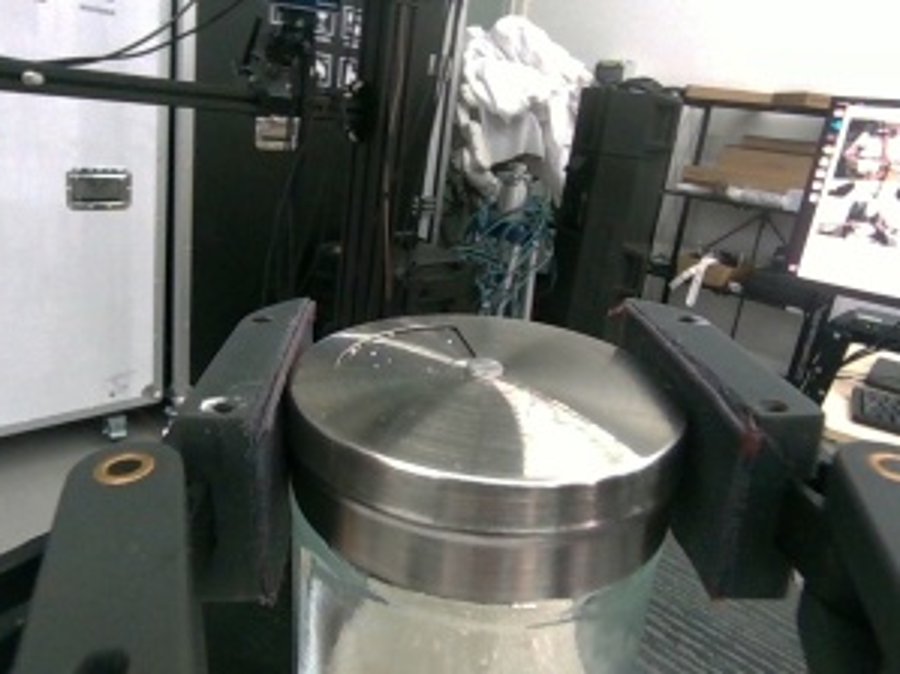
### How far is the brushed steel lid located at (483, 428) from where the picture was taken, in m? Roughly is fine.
about 0.08 metres

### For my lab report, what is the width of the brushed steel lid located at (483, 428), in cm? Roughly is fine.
about 4 centimetres

